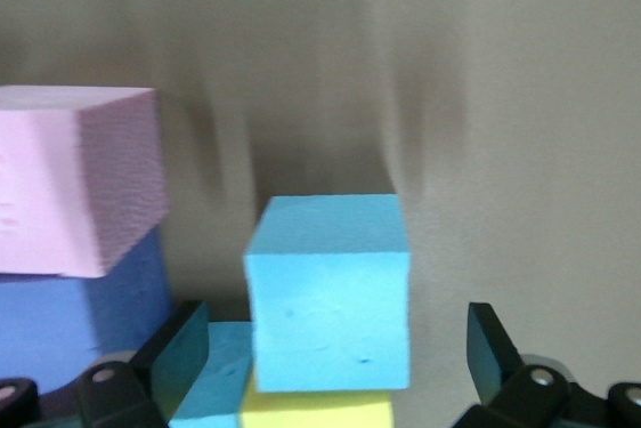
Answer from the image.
If I put my fingers on the left side of the light blue block at pixel (x=213, y=401), from the camera's view, are they between the light blue block at pixel (x=213, y=401) and the yellow block at pixel (x=350, y=409)? -> no
Compared with the spot now at the image centre, does the light blue block at pixel (x=213, y=401) slip out of the picture later or earlier when the camera turns left? -> later
